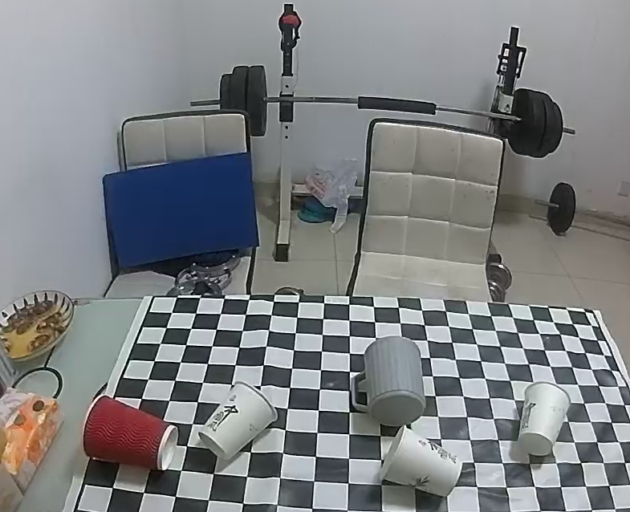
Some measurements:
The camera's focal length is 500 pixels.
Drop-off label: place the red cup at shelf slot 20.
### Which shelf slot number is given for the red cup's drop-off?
Slot 20

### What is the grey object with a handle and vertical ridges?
It is a mug.

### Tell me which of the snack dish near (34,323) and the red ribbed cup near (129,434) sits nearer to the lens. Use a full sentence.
Between the snack dish near (34,323) and the red ribbed cup near (129,434), the lens is nearest to the red ribbed cup.

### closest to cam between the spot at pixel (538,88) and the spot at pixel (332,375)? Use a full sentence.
Of the spot at pixel (538,88) and the spot at pixel (332,375), the camera is closer to the spot at pixel (332,375).

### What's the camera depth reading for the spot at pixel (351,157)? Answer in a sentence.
The camera's distance to the spot at pixel (351,157) comes out to 254.9 centimetres.

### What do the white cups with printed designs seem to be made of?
They seem to be made of paper.

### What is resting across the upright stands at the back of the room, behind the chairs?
A barbell with weight plates

